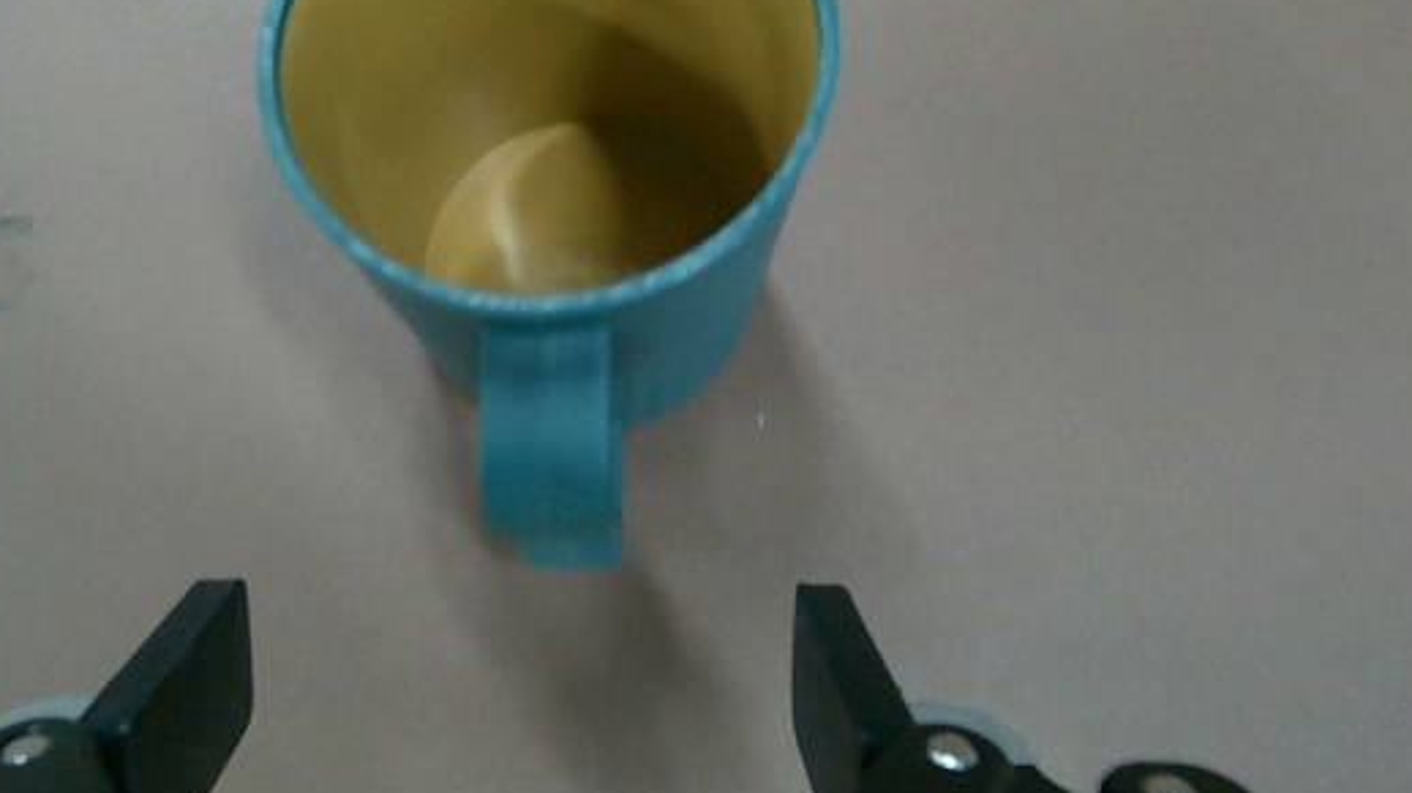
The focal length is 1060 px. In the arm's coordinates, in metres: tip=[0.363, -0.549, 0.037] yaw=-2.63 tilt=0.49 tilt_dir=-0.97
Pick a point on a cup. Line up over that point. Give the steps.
Cup: at (551, 107)
Where the gripper would land: (547, 665)
Offset right in the image ≈ 0.002 m
Offset up in the image ≈ 0.119 m
Image right, in the arm's axes = (cos(yaw), sin(yaw)) = (cos(-2.63), sin(-2.63)) = (-0.872, -0.490)
Image up, in the arm's axes = (-sin(yaw), cos(yaw)) = (0.490, -0.872)
Move = offset right · image right + offset up · image up = 0.002 · (-0.872, -0.490) + 0.119 · (0.490, -0.872) = (0.057, -0.105) m
New position = tip + move = (0.363, -0.549) + (0.057, -0.105) = (0.420, -0.654) m
Length of the move = √(0.057² + (-0.105)²) = 0.119 m
Lined up before moving (within 0.02 m)? 0.119 ≥ 0.02, so no
